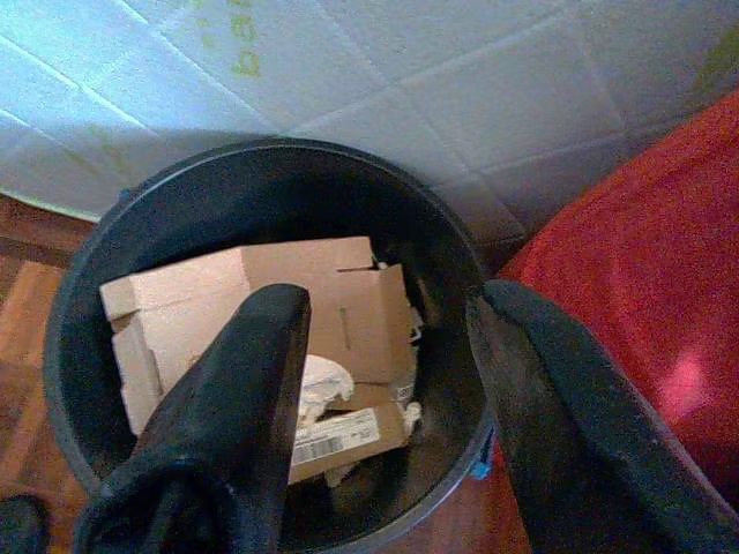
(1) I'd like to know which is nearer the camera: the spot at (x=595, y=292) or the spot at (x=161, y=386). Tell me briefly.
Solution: The spot at (x=595, y=292) sits closer.
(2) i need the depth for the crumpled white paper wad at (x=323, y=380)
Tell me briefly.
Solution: I'd estimate 42.8 cm.
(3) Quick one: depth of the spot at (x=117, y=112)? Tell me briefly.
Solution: I'd estimate 38.8 cm.
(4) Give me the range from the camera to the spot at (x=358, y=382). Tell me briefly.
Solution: 43.5 cm or so.
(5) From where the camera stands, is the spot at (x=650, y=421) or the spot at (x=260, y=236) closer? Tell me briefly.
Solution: The spot at (x=650, y=421) is in front.
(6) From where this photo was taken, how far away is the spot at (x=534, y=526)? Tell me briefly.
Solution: Depth: 7.1 cm.
